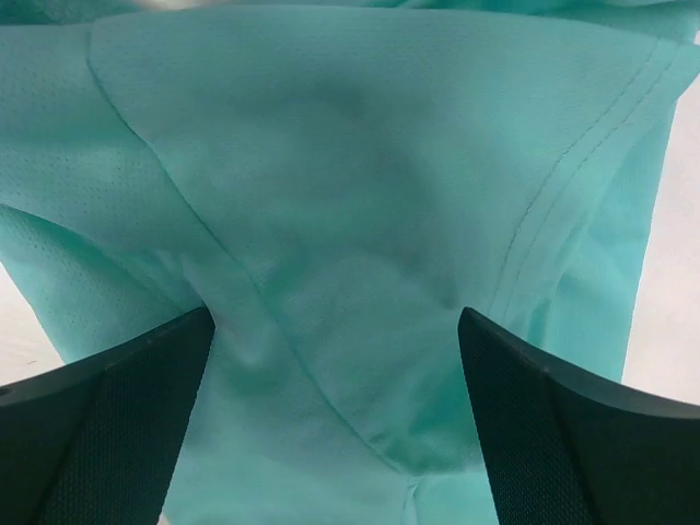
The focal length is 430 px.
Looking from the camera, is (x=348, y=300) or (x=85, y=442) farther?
(x=348, y=300)

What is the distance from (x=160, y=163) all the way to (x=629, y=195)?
16.7 cm

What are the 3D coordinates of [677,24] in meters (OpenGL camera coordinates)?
(0.105, 0.077, -0.136)

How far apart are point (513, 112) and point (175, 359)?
0.130m

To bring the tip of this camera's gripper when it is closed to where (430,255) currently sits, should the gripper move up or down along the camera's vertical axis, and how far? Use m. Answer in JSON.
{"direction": "up", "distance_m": 0.021}

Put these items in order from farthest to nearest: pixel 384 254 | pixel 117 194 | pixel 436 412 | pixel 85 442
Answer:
pixel 436 412
pixel 384 254
pixel 117 194
pixel 85 442

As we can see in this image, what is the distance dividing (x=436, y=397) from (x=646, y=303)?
10.1cm

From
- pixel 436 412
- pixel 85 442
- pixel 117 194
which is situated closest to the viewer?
pixel 85 442

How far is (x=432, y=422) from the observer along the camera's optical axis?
181 mm

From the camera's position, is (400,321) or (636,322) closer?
(400,321)

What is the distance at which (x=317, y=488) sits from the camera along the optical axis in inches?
7.17

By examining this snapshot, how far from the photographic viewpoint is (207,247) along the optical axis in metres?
0.136

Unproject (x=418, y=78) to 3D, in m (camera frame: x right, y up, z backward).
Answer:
(0.021, 0.058, -0.131)

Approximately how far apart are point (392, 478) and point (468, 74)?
161mm

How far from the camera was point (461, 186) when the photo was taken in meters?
0.147

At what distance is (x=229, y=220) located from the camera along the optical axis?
0.133 meters

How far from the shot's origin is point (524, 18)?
12.9cm

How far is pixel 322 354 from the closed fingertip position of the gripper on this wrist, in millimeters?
18

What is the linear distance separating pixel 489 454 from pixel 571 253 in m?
0.092

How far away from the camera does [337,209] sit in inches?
5.54

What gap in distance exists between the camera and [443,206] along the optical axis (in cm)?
14.8

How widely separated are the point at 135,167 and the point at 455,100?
100mm

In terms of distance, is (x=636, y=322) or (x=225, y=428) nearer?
(x=225, y=428)

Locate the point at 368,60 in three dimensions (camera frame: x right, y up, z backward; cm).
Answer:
(0.5, 6.1, -12.6)

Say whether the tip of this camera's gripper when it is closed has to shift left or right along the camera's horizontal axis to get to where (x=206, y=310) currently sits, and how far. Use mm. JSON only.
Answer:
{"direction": "left", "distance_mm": 41}

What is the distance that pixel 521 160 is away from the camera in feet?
0.487

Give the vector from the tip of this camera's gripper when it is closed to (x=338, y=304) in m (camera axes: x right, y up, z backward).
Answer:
(0.002, 0.003, -0.003)
